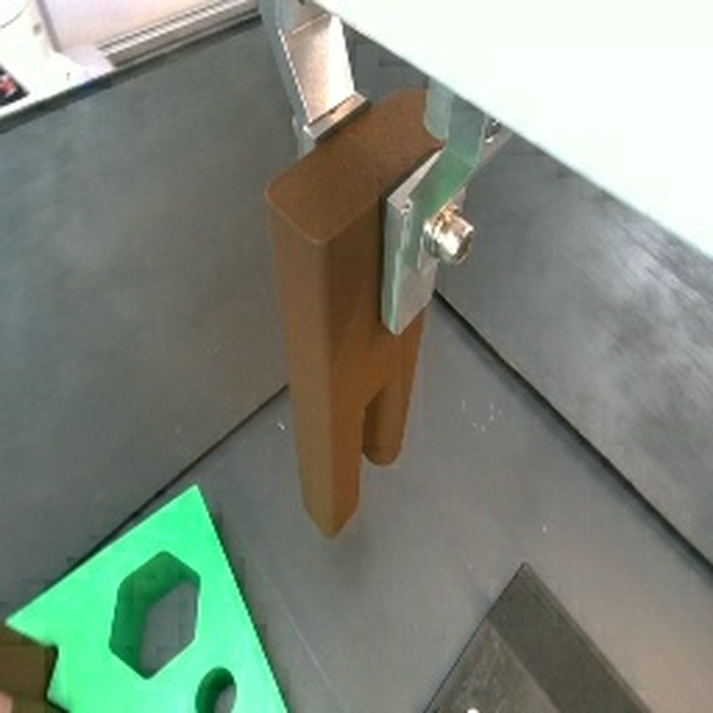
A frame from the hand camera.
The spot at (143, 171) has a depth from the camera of 12 in.
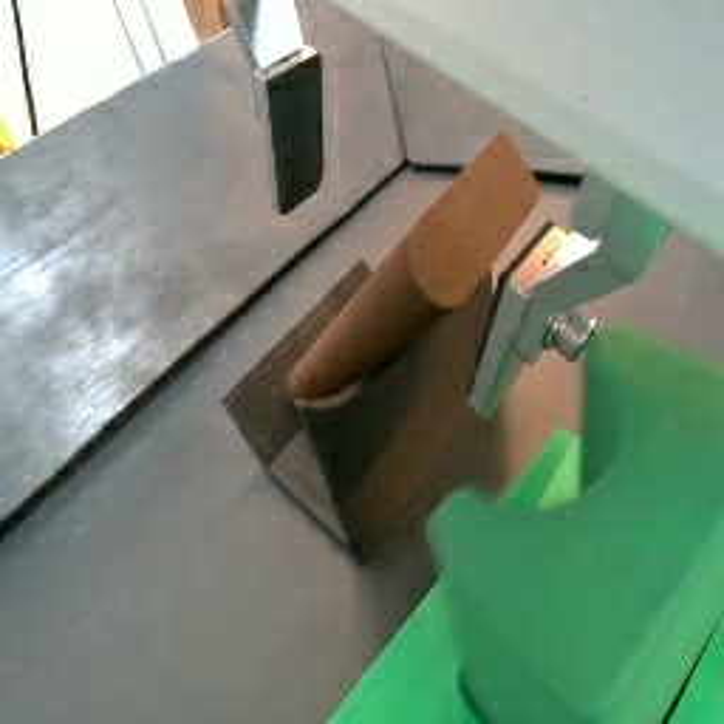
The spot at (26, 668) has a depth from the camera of 9 in.
